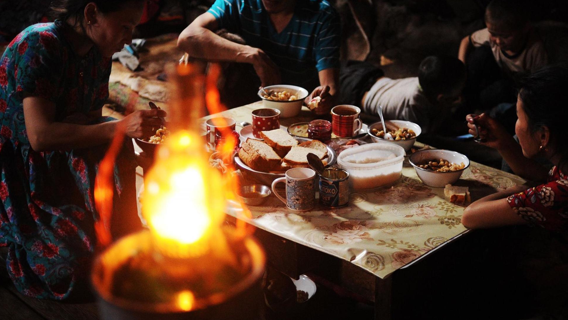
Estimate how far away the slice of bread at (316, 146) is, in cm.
262.9
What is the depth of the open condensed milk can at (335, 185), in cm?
226.0
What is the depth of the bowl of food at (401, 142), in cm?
283.4
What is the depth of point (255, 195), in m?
2.299
